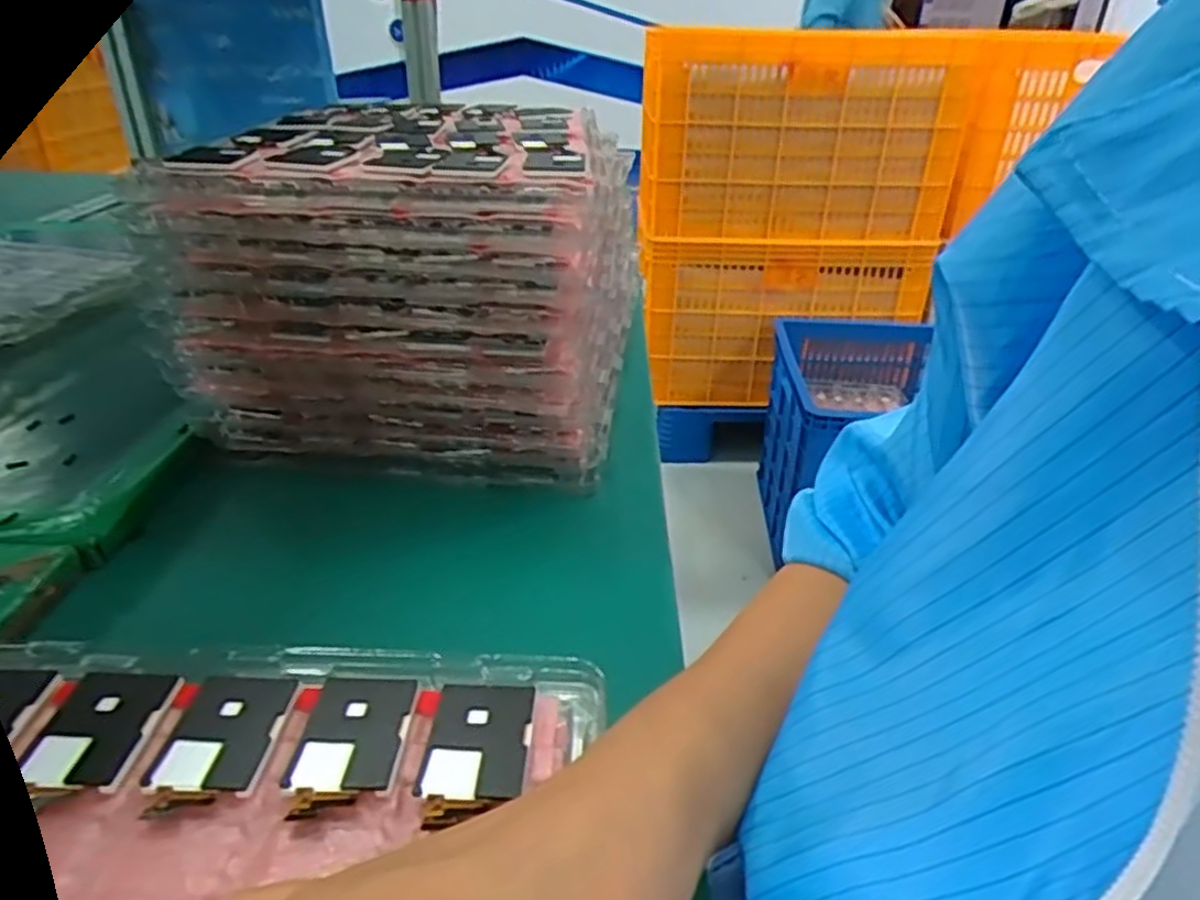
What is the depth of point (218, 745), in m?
0.26
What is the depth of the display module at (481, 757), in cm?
26.1
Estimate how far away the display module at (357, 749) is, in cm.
26.2
